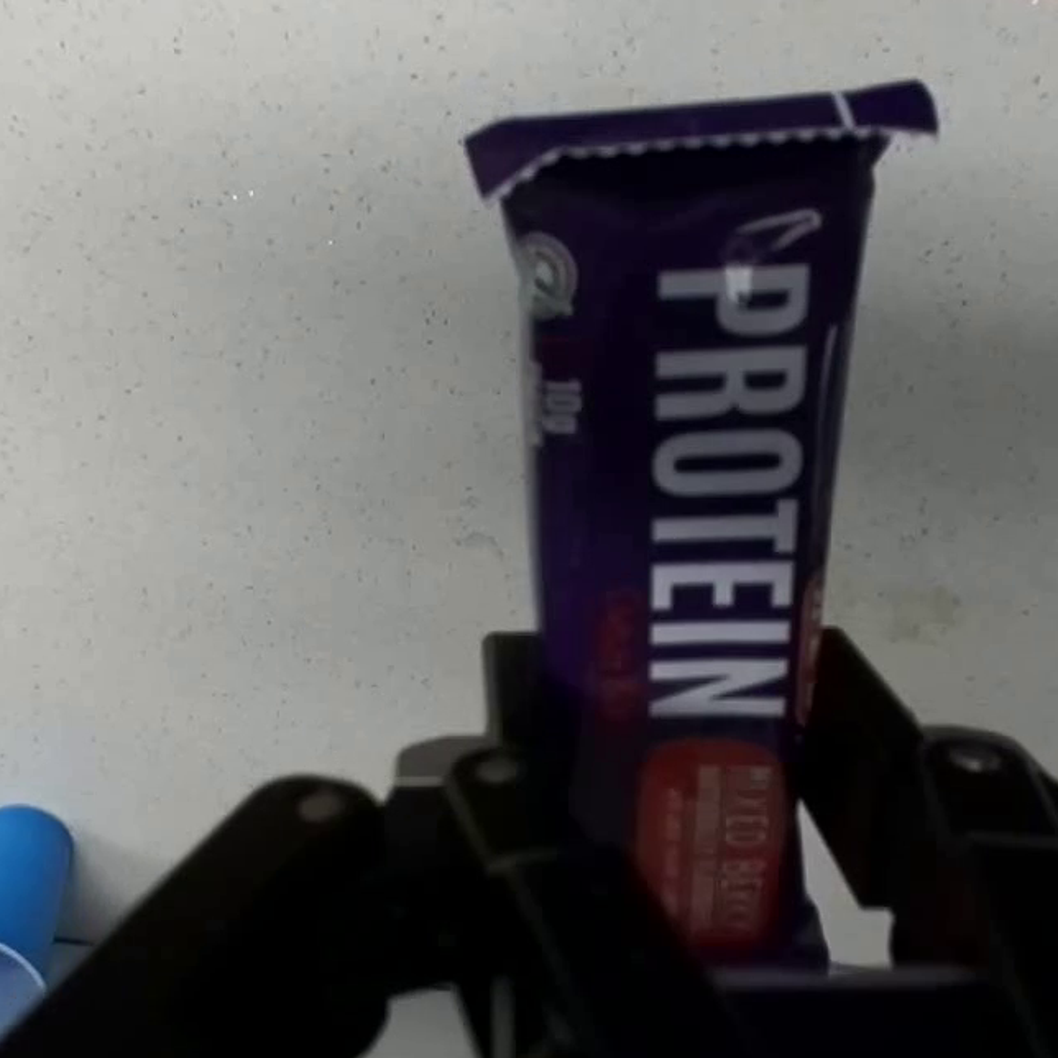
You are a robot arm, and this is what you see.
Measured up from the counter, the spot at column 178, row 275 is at 0.00 metres.
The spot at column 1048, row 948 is 0.49 metres above the counter.
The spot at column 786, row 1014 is 0.49 metres above the counter.
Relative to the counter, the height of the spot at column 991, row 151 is 0.00 metres.
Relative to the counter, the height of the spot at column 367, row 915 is 0.47 metres.
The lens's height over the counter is 0.55 metres.
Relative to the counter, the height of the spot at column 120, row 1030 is 0.49 metres.
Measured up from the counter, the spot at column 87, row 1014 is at 0.49 metres.
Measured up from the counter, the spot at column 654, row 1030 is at 0.50 metres.
